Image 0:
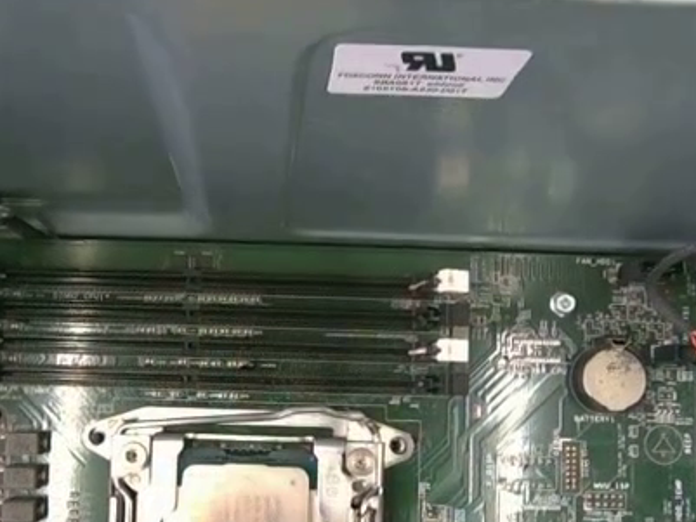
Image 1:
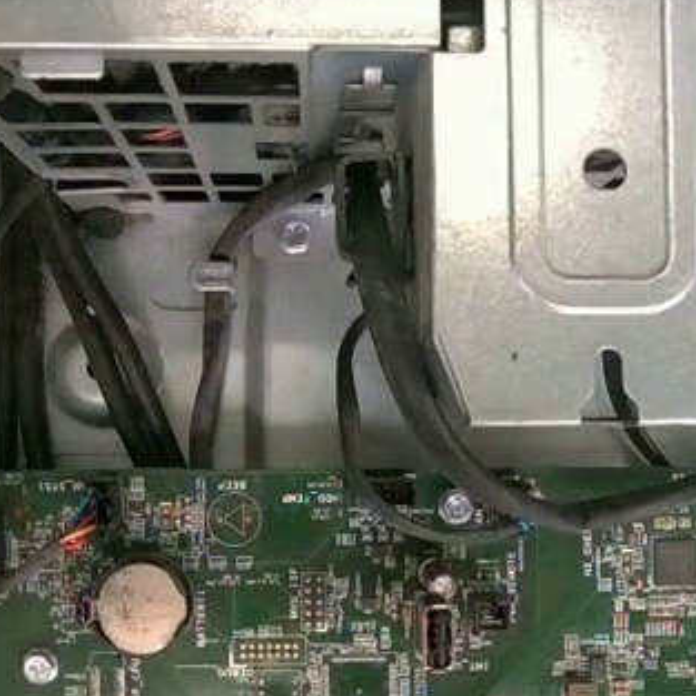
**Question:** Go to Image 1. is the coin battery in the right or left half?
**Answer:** left

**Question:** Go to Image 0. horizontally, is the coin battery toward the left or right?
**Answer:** right

